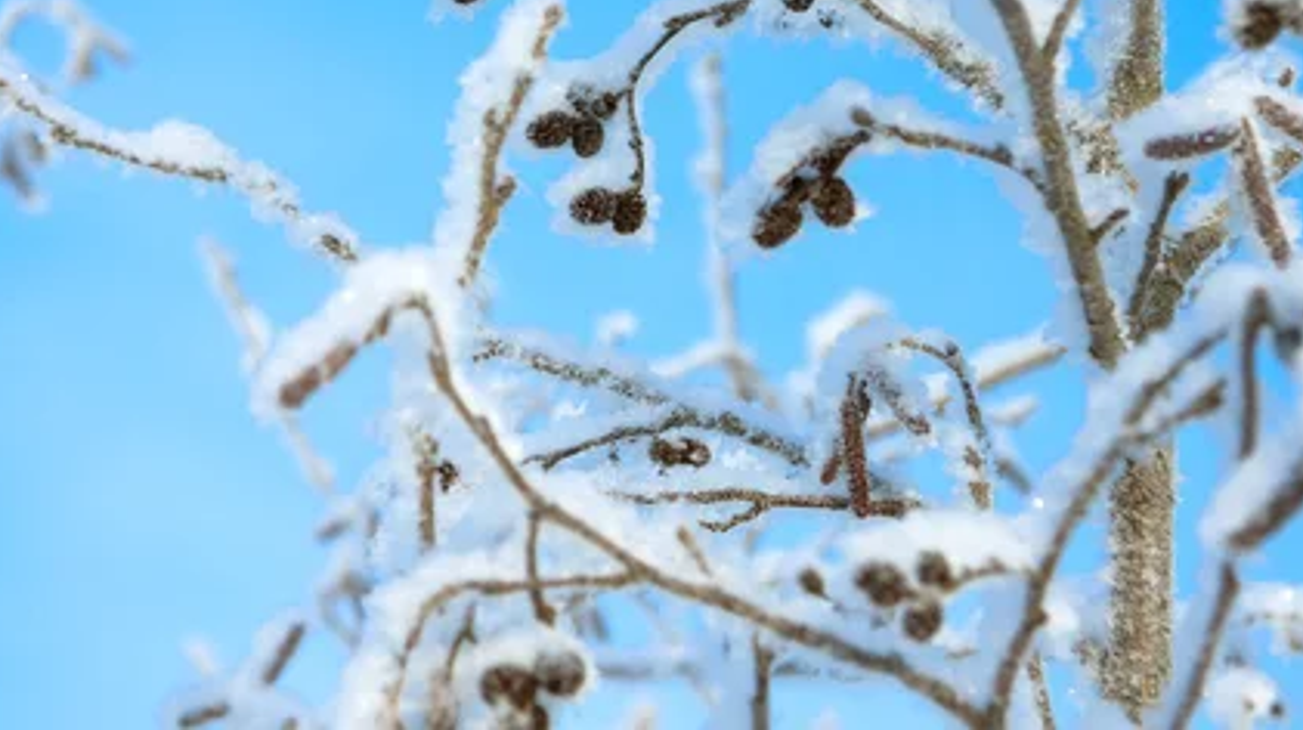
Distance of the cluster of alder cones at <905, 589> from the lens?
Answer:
Its depth is about 76 centimetres.
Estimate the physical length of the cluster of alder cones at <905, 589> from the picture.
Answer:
It's 7 centimetres long.
